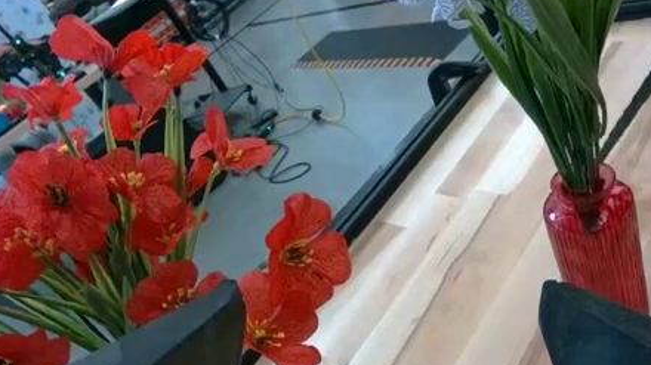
**Question:** is pixel x=533, y=92 more distant from the lens than pixel x=400, y=82
**Answer:** no

**Question:** What is the direct line distance between pixel x=324, y=31 and pixel x=385, y=76 (feet)?
**Answer:** around 4.2 ft

**Question:** Which is closest to the camera between pixel x=76, y=213 and pixel x=385, y=76?
**Answer:** pixel x=76, y=213

**Question:** From the camera's point of view, which is nearer: pixel x=324, y=31 or pixel x=357, y=241?
**Answer:** pixel x=357, y=241

**Question:** Can you estimate how far pixel x=533, y=92 is from pixel x=76, y=213 (feet)?
**Answer:** around 0.7 ft

**Question:** Could you estimate how far pixel x=219, y=19 is from the camera (feet)?
**Answer:** around 11.8 ft

